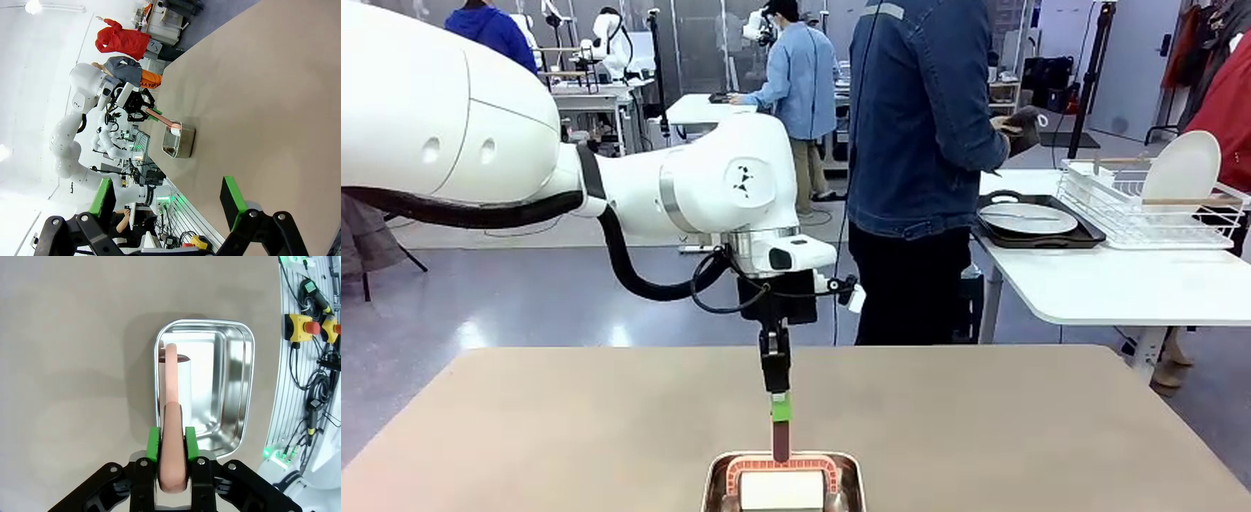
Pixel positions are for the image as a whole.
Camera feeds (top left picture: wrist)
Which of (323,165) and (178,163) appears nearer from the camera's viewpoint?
(323,165)

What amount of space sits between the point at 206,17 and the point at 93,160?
3742mm

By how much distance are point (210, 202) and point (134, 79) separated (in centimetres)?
294.9

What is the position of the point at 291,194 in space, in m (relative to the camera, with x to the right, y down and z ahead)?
(0.197, 0.102, 0.260)

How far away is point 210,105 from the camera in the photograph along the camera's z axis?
58.5 centimetres

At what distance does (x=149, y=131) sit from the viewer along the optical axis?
88.72 inches

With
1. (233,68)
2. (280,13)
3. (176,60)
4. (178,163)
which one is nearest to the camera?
(280,13)

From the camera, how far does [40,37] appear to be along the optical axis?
344.5 cm

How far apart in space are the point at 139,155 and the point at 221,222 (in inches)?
73.33

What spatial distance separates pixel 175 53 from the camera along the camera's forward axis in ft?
10.990

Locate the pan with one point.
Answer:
[179, 144]

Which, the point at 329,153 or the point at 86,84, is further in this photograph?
the point at 86,84

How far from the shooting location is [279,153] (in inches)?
12.13

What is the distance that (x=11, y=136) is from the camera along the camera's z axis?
347.0 cm

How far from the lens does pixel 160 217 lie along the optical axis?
114.3 cm

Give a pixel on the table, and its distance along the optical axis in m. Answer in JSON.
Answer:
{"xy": [276, 80], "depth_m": 0.336}

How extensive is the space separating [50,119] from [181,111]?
4131mm

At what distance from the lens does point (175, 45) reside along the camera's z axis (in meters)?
4.199

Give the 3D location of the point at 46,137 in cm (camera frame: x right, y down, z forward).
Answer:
(-288.9, 15.6, 385.0)
